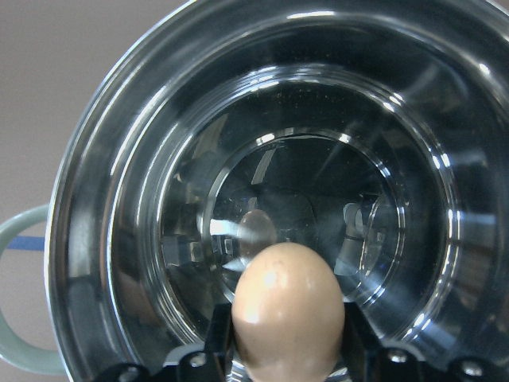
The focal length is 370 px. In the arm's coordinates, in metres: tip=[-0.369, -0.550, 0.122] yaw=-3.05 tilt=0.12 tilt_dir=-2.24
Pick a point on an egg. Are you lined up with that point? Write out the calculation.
Egg: at (287, 306)
Where the gripper would land: (285, 324)
Gap right in the image ≈ -0.004 m
Gap up in the image ≈ 0.018 m
Image right, in the arm's axes = (cos(yaw), sin(yaw)) = (cos(-3.05), sin(-3.05)) = (-0.996, -0.091)
Image up, in the arm's axes = (-sin(yaw), cos(yaw)) = (0.091, -0.996)
Move = gap right × image right + gap up × image up = -0.004 × (-0.996, -0.091) + 0.018 × (0.091, -0.996) = (0.006, -0.018) m
Target = tip + move = (-0.369, -0.550) + (0.006, -0.018) = (-0.363, -0.568) m
Length of the move = √(0.006² + (-0.018)²) = 0.019 m
Lined up (within 0.02 m)? 0.019 < 0.02, so yes
